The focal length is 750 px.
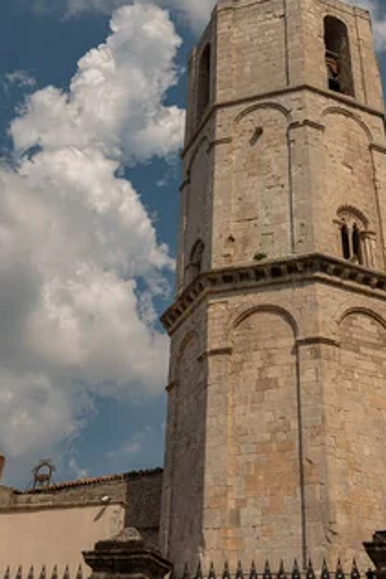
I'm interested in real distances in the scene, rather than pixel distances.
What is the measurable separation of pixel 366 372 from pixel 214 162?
630cm

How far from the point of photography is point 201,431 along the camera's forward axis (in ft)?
49.6

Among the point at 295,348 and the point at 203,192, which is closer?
the point at 295,348

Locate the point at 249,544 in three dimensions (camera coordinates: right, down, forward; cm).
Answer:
(98, 441, 1351)

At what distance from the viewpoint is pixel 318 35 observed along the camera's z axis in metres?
19.3

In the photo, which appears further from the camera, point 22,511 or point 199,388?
point 22,511

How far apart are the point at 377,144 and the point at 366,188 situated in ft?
5.23

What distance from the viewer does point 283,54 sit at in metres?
18.9

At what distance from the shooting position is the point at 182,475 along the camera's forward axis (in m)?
15.6

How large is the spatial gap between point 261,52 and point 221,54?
1.12 meters

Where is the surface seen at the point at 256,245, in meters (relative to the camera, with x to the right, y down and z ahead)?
(1.41, -0.99, 16.60)

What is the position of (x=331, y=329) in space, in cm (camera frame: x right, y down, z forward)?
(276, 78, 1499)

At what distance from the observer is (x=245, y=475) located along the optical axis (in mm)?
14163

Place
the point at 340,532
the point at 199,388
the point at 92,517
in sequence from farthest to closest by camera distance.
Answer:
1. the point at 92,517
2. the point at 199,388
3. the point at 340,532

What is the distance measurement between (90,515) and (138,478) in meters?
1.59

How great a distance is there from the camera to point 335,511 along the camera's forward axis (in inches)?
522

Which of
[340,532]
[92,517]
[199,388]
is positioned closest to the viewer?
[340,532]

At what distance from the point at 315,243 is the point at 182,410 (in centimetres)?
454

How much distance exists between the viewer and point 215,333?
1566 cm

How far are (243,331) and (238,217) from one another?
9.70 ft

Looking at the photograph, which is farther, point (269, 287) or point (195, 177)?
point (195, 177)

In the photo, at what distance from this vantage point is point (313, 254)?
15447mm

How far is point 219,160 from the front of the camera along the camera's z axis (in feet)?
59.1
